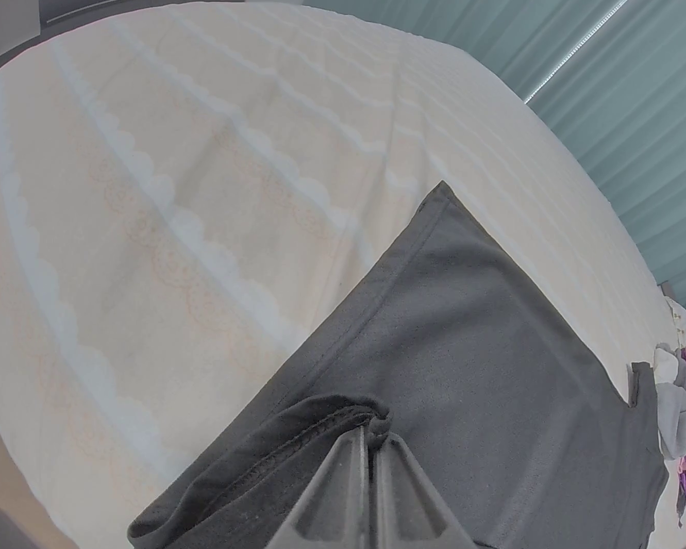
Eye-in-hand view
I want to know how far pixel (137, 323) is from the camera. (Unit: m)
0.104 metres
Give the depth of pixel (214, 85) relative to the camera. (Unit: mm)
196 millimetres
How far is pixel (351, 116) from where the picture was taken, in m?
0.236 metres
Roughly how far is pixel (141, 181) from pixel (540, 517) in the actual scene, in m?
0.336 metres
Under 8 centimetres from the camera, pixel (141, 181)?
No
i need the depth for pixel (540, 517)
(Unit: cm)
10.8 centimetres
